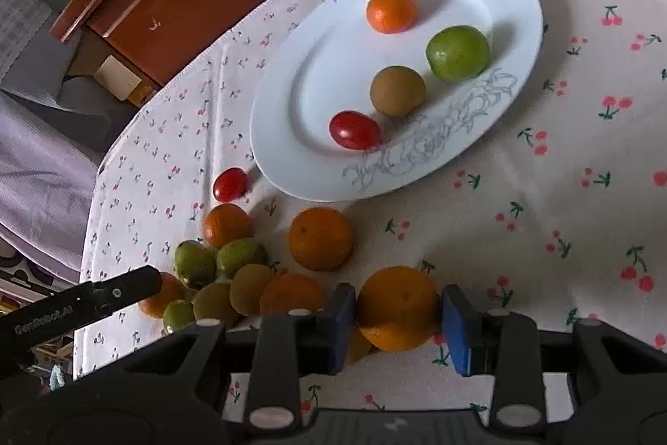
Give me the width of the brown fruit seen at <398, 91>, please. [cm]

~3.0 cm

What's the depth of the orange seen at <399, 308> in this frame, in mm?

~132 mm

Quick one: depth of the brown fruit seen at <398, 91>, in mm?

~211 mm

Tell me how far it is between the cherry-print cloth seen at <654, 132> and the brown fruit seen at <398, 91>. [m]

~0.127 m

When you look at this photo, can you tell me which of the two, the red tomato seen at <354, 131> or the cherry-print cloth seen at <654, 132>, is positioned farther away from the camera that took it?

The red tomato

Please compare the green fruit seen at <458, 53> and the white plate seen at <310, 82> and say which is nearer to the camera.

The green fruit

